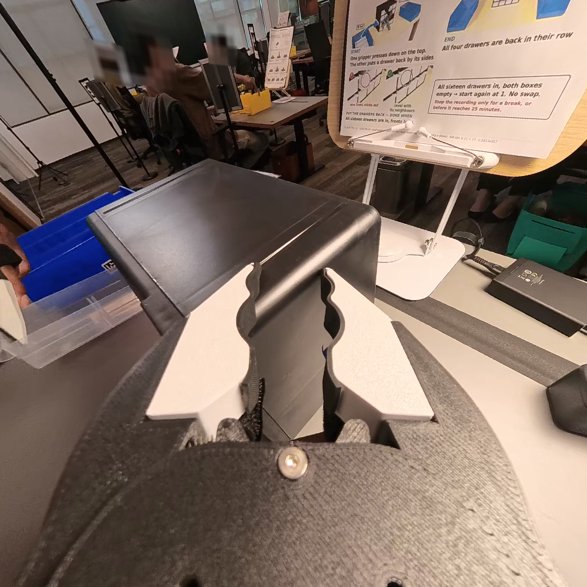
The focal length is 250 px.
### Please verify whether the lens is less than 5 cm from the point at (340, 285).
No.

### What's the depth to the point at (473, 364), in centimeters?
Maybe 29.8 cm.

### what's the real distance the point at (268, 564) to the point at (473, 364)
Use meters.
It comes to 0.344 m.

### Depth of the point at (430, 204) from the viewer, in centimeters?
Looks like 198.7 cm.

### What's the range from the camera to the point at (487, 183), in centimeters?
Somewhere near 164.7 cm.

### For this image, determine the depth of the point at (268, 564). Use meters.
0.039 m or so.

